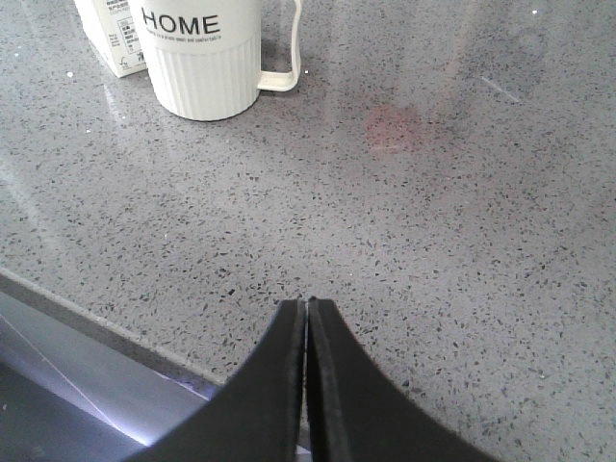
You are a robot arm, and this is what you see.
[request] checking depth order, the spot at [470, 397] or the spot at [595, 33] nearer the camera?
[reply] The spot at [470, 397].
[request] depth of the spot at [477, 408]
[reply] About 0.210 meters.
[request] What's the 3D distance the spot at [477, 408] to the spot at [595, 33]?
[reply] About 0.364 meters.
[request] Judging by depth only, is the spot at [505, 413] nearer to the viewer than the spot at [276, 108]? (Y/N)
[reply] Y.
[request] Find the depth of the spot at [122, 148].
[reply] About 0.301 meters.
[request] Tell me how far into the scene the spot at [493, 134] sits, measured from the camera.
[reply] About 0.329 meters.
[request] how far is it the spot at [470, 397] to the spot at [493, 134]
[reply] About 0.190 meters.
